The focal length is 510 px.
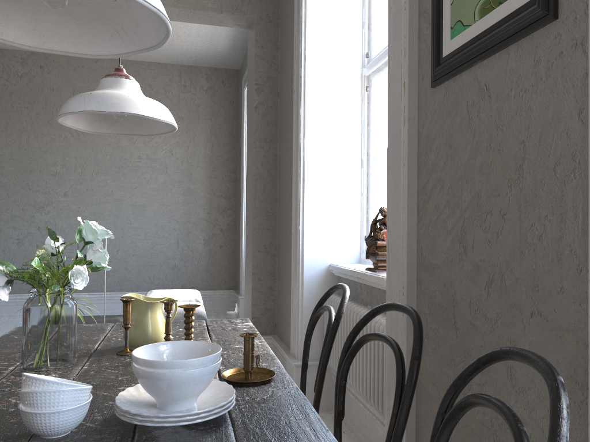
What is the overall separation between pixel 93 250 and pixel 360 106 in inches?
84.5

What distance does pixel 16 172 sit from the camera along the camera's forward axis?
20.6 feet

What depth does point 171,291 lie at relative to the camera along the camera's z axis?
516 centimetres

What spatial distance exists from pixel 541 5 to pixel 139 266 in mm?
6311

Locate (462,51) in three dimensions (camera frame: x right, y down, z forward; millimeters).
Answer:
(383, -445, 1339)

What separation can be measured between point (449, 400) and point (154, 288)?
6.17 meters

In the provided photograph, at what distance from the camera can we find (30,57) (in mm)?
6332

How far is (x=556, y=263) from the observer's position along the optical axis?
1014mm

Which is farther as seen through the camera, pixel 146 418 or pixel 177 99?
pixel 177 99

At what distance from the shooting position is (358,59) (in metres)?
3.23

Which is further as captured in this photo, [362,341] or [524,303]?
[362,341]

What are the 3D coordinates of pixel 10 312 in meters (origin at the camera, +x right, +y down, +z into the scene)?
(-3.73, 1.12, 6.22)

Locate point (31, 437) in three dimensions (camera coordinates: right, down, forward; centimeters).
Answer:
(-52, 40, 94)

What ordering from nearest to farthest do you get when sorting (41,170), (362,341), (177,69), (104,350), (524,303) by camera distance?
(524,303) → (362,341) → (104,350) → (41,170) → (177,69)

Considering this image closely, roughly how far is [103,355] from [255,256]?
7.97 feet

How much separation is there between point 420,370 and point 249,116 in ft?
10.1

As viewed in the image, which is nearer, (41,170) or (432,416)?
(432,416)

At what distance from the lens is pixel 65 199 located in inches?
252

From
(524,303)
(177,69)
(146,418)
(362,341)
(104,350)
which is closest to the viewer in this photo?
(146,418)

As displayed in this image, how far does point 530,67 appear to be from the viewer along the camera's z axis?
110 centimetres

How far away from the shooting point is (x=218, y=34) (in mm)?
5743

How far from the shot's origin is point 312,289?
3.13 metres

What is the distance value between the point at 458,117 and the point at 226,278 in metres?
5.84
